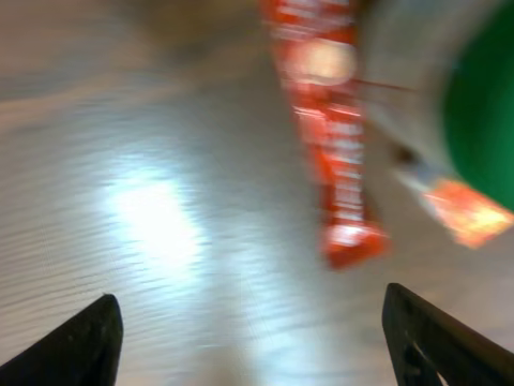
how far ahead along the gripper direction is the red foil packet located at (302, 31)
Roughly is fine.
3 inches or so.
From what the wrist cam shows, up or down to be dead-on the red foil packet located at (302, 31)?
Up in the wrist-cam view.
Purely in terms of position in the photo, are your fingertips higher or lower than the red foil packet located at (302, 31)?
The fingertips are lower in the photo.
